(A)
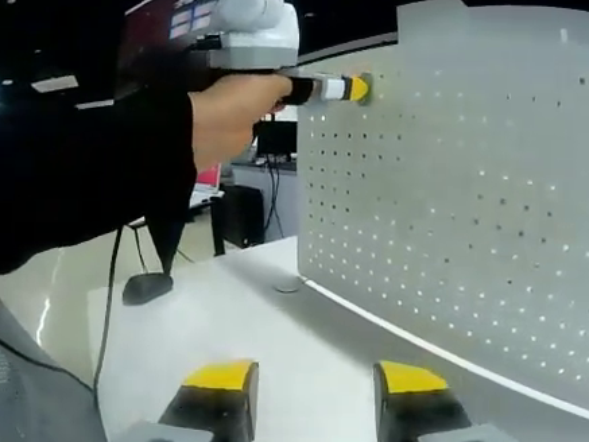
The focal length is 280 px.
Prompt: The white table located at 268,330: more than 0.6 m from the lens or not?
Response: no

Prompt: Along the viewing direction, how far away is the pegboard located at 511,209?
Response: 0.213 m

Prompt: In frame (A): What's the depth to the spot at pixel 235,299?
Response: 0.454 m

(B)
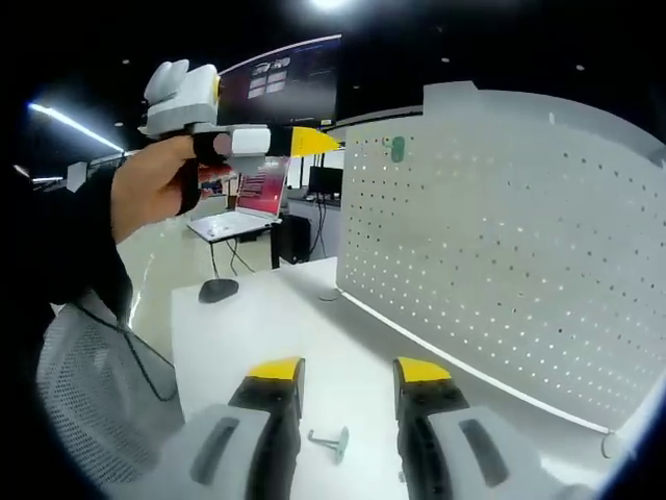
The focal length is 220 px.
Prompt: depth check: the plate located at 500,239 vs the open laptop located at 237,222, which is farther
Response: the open laptop

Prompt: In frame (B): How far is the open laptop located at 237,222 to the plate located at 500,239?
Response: 0.744 m

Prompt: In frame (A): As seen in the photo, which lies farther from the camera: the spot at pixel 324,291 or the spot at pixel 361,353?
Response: the spot at pixel 324,291

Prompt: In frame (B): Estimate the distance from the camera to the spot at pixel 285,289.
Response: 0.512 m

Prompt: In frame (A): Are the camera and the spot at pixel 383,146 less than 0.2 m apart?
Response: no

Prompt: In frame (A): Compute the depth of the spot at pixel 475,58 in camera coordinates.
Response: 0.207 m

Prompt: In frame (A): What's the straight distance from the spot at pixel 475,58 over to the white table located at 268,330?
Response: 0.417 m

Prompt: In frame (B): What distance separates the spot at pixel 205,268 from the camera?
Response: 2.353 m

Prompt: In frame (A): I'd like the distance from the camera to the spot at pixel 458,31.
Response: 1.992 m

